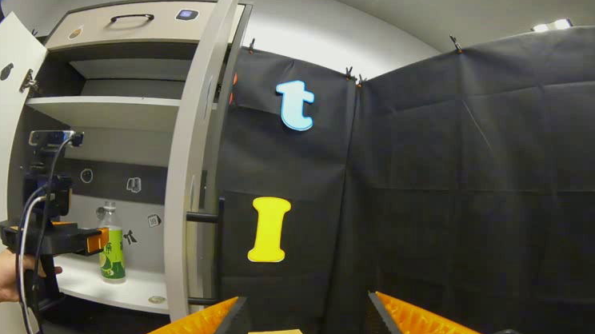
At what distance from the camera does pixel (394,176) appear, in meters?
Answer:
1.000
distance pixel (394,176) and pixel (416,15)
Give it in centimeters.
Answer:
210.1
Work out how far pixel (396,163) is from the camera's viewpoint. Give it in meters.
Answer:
1.007
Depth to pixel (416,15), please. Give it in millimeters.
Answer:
1901
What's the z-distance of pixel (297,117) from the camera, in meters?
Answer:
1.162
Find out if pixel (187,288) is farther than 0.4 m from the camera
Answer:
no
